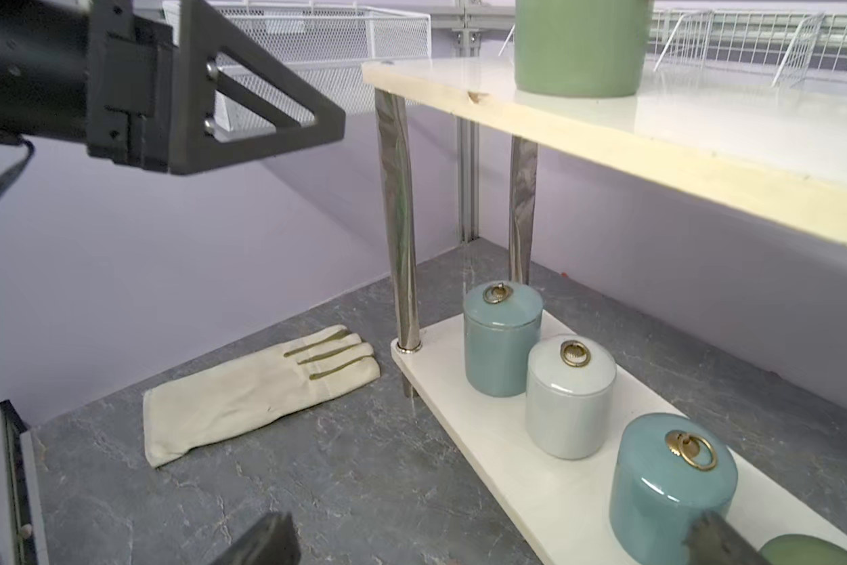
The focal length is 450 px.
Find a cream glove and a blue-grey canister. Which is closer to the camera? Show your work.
Cream glove: at (227, 400), depth ≈ 52.8 cm
Blue-grey canister: at (502, 304), depth ≈ 43.9 cm
Comparison: 43.9 < 52.8
Closer: blue-grey canister
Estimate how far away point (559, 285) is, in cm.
79.0
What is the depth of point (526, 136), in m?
0.23
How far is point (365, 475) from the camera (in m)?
0.46
